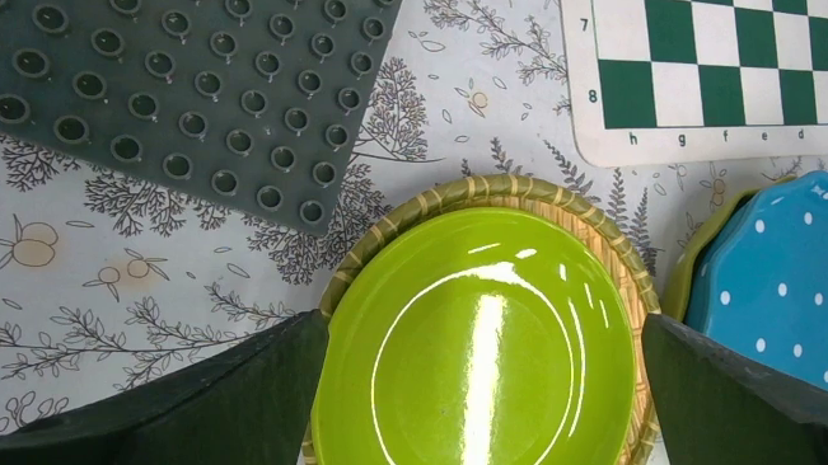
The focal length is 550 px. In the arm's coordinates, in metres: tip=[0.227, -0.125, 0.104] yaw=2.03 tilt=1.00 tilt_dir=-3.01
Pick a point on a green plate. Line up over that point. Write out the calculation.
Green plate: pixel (475, 398)
Going straight down, the gripper lands at: (400, 313)
Offset right in the image ≈ 0.039 m
Offset up in the image ≈ -0.038 m
Image right, in the arm's axes = (cos(yaw), sin(yaw)) = (cos(2.03), sin(2.03)) = (-0.443, 0.896)
Image up, in the arm's axes = (-sin(yaw), cos(yaw)) = (-0.896, -0.443)
Move = offset right × image right + offset up × image up = 0.039 × (-0.443, 0.896) + (-0.038) × (-0.896, -0.443) = (0.017, 0.052) m
Target = tip + move = (0.227, -0.125) + (0.017, 0.052) = (0.244, -0.073) m
Distance to move = √(0.017² + 0.052²) = 0.055 m
Lined up before moving (within 0.02 m)? 0.055 ≥ 0.02, so no
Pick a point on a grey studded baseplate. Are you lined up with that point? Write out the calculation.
Grey studded baseplate: pixel (176, 61)
Going straight down, the gripper lands at: (400, 313)
Offset right in the image ≈ -0.079 m
Offset up in the image ≈ 0.089 m
Image right, in the arm's axes = (cos(yaw), sin(yaw)) = (cos(2.03), sin(2.03)) = (-0.443, 0.896)
Image up, in the arm's axes = (-sin(yaw), cos(yaw)) = (-0.896, -0.443)
Move = offset right × image right + offset up × image up = -0.079 × (-0.443, 0.896) + 0.089 × (-0.896, -0.443) = (-0.045, -0.110) m
Target = tip + move = (0.227, -0.125) + (-0.045, -0.110) = (0.182, -0.235) m
Distance to move = √((-0.045)² + (-0.110)²) = 0.119 m
Lined up (within 0.02 m)? 0.119 ≥ 0.02, so no
